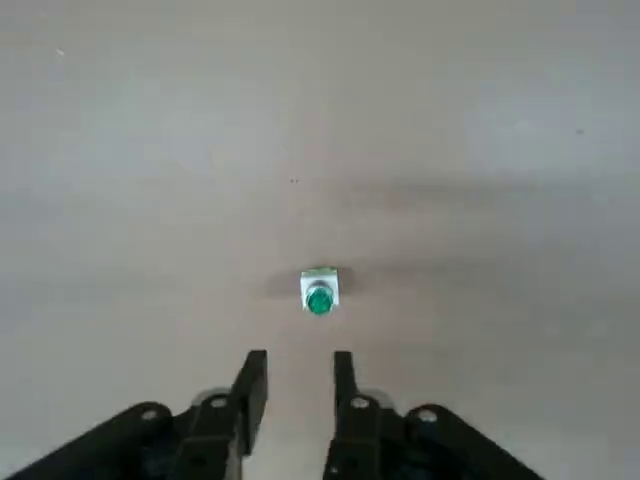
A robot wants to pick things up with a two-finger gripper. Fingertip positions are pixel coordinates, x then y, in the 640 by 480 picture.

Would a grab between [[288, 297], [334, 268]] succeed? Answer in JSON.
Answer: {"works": true}

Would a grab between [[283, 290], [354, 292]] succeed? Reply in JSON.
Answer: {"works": true}

